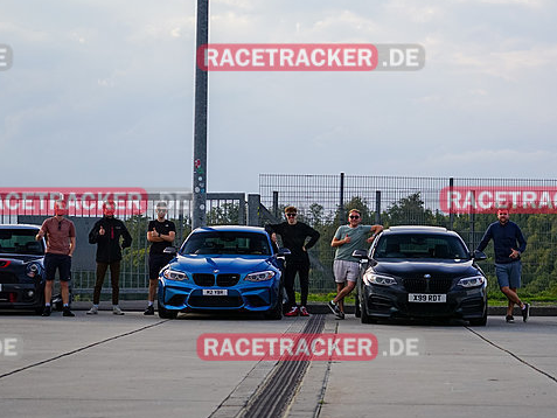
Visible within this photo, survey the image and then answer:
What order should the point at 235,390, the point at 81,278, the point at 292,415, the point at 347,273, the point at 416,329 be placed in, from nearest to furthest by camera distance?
the point at 292,415 → the point at 235,390 → the point at 416,329 → the point at 347,273 → the point at 81,278

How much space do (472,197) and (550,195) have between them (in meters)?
1.76

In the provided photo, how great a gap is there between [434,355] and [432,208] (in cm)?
1186

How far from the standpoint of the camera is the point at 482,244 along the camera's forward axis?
1993cm

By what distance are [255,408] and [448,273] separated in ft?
31.5

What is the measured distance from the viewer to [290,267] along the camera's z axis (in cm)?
2004

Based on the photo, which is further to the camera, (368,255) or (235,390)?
(368,255)

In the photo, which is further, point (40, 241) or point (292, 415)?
point (40, 241)

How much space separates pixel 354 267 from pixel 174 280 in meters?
3.31

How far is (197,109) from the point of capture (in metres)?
21.8

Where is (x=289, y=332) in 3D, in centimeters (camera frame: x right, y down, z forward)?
(14, 169, 1597)

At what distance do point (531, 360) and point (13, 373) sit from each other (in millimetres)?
5240

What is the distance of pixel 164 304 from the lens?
18.5 m

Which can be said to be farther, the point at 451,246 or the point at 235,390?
the point at 451,246

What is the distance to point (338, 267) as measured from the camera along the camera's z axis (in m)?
20.0

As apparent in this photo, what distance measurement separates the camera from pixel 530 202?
957 inches

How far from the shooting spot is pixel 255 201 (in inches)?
950

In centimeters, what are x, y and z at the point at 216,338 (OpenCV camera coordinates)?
(-77, 161, 1456)

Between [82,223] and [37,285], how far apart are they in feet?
15.1

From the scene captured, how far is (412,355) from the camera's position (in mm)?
12368

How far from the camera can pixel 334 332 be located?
1611 cm

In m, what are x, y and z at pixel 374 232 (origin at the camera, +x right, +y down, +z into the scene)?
(1.70, 0.43, 20.72)

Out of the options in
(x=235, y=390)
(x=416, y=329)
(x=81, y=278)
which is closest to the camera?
(x=235, y=390)
